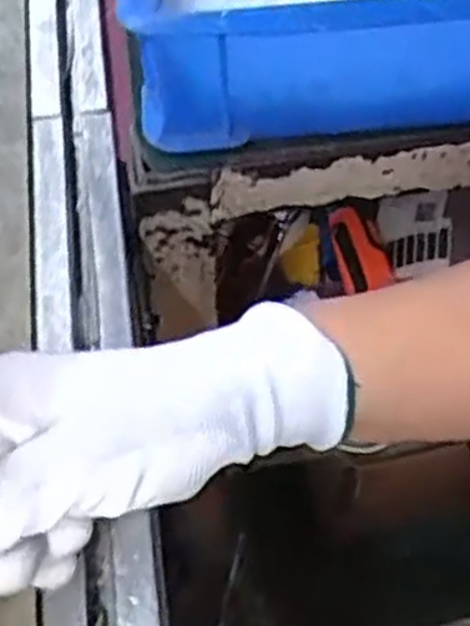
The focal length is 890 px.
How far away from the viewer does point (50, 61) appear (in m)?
0.472

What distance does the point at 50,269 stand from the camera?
0.396 metres

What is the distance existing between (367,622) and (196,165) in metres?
0.784

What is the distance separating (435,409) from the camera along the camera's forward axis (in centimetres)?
34.3

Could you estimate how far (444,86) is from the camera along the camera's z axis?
39.3 centimetres

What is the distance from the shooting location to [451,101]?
15.92 inches

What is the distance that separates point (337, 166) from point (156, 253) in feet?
0.335

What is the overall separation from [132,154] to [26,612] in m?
0.199

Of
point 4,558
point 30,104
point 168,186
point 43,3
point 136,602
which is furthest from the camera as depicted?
point 43,3

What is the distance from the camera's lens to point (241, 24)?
34.2 cm

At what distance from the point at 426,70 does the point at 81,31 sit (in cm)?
20.0

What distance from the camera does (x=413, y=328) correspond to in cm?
33.1

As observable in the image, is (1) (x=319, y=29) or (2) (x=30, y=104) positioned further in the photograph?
(2) (x=30, y=104)

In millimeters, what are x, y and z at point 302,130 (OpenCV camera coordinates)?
(32, -86, 413)

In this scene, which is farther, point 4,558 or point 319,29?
point 319,29

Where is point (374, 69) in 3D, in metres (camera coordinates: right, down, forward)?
(0.060, -0.104, 0.372)

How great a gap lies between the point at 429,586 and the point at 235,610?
21.9 centimetres

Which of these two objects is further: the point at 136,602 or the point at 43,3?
the point at 43,3

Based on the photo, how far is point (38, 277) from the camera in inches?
15.54

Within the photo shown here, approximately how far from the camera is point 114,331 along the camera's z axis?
0.386 metres

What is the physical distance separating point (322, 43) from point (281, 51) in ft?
0.056

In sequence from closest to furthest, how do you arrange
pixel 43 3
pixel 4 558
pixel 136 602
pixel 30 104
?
pixel 4 558 → pixel 136 602 → pixel 30 104 → pixel 43 3

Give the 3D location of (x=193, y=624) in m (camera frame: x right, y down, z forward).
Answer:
(-0.046, 0.347, 1.061)
